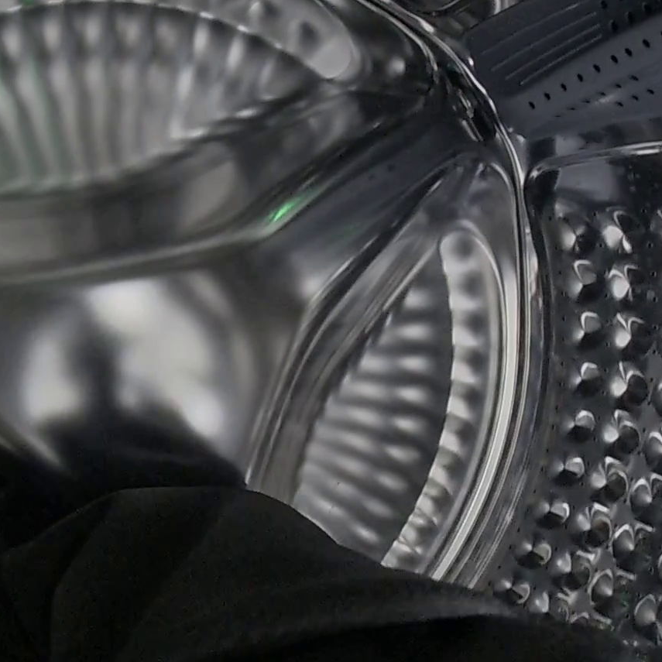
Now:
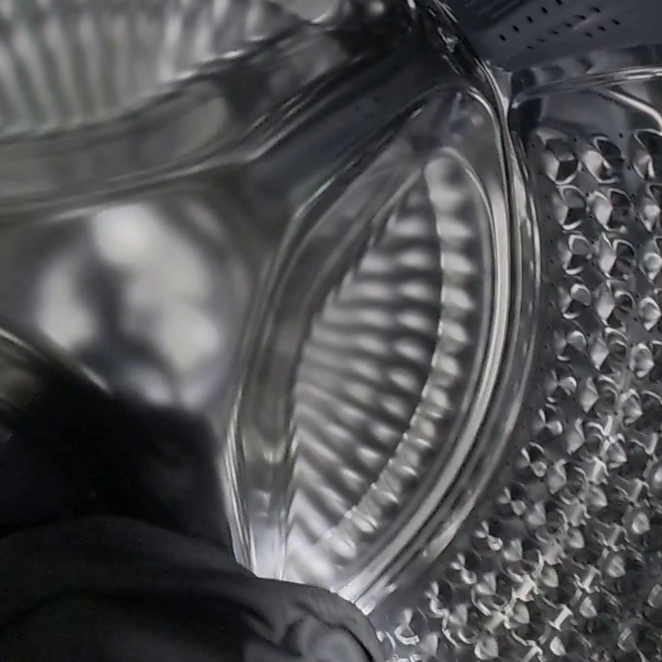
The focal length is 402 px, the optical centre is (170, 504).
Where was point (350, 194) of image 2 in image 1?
[368, 274]
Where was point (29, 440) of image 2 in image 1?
[9, 530]
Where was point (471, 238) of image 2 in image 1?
[478, 311]
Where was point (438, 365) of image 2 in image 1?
[444, 443]
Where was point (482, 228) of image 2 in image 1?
[490, 302]
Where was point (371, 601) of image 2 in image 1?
out of view
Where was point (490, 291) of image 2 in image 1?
[496, 368]
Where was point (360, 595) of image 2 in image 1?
out of view
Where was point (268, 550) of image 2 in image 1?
hidden
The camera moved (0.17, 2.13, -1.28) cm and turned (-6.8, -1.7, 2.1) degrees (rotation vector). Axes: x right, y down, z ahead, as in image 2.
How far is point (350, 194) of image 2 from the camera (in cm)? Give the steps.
Same point in image 1: (368, 274)
Lens distortion: too large to triangulate
Depth by eye ≈ 13.6 cm
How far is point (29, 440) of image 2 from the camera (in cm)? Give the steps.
Same point in image 1: (9, 530)
Lens distortion: too large to triangulate
Depth by eye ≈ 16.3 cm
